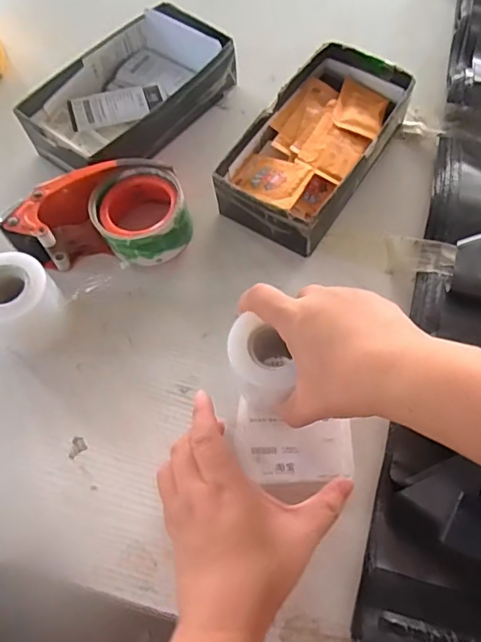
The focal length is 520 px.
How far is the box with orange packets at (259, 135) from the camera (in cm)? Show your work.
Edge pixels: (373, 54), (250, 229)
True size ≈ 21.6 cm
Apparent size = √((373 - 250)² + (229 - 54)²) = 214 px
Distance from the camera = focal length · true size / apparent size = 520 · 21.6 / 214 = 52.5 cm
